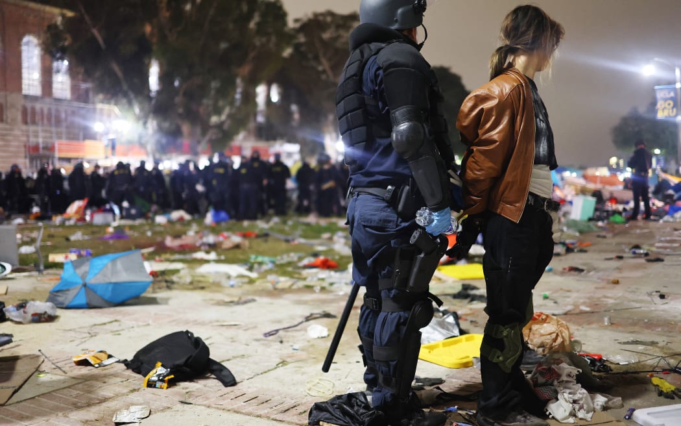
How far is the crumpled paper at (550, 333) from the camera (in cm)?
392.8
